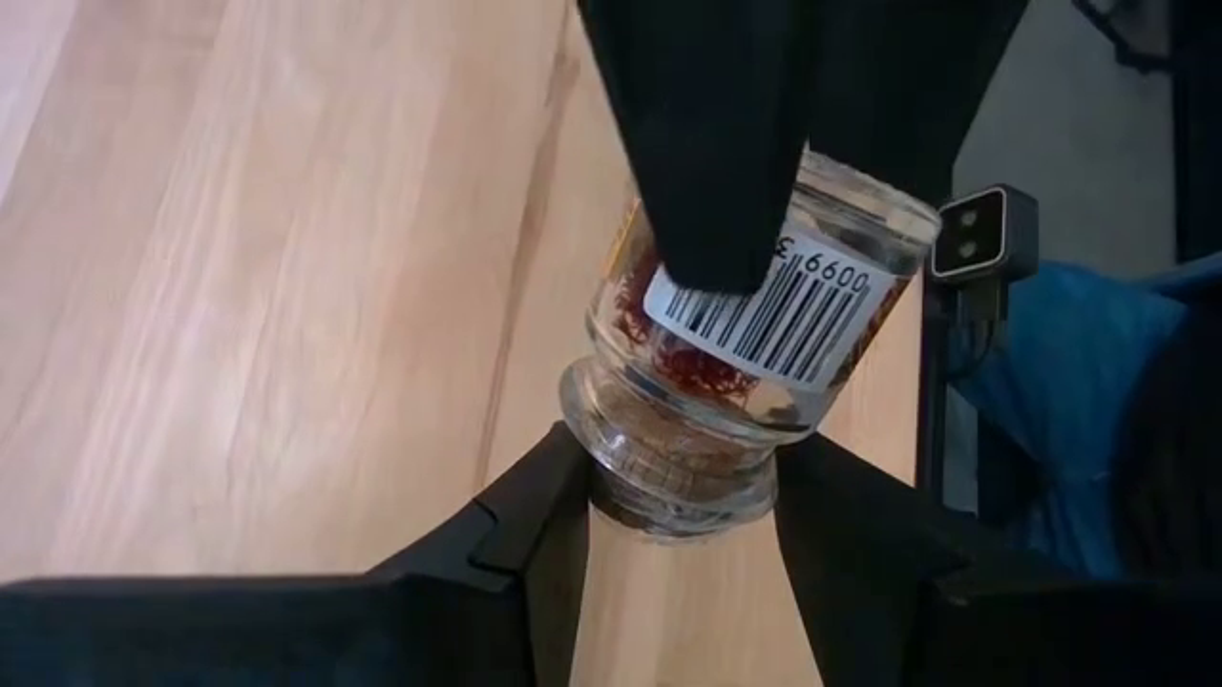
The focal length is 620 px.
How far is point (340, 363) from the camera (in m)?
0.253
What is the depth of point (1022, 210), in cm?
33.1
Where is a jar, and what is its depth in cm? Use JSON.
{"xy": [707, 384], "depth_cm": 8.0}
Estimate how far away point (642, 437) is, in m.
0.086
